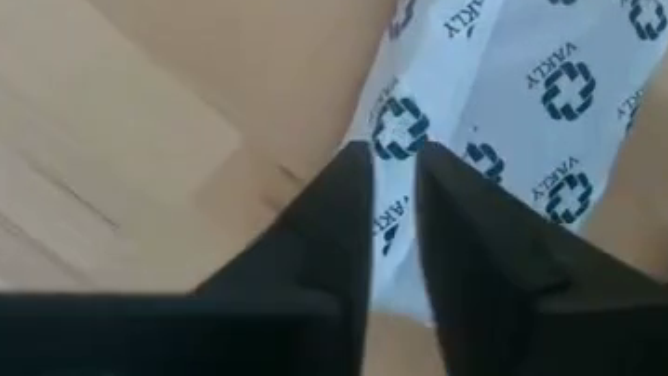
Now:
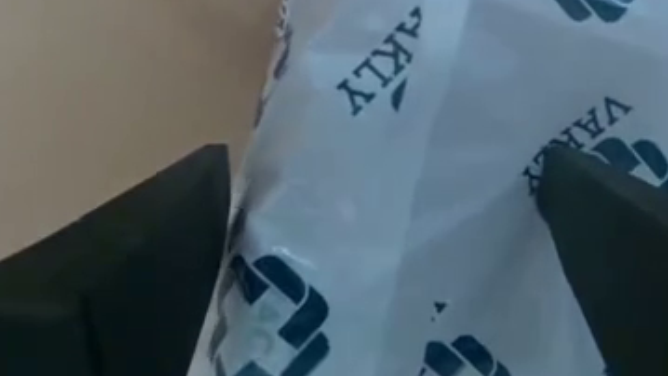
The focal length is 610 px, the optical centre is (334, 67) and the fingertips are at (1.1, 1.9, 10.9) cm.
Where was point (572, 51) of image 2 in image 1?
[549, 18]
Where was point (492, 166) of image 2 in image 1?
[510, 72]
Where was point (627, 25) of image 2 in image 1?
[577, 6]
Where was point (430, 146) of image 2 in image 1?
[483, 58]
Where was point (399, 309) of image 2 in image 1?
[459, 128]
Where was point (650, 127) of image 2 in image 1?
[584, 57]
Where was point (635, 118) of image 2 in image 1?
[578, 52]
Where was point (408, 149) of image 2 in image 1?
[473, 58]
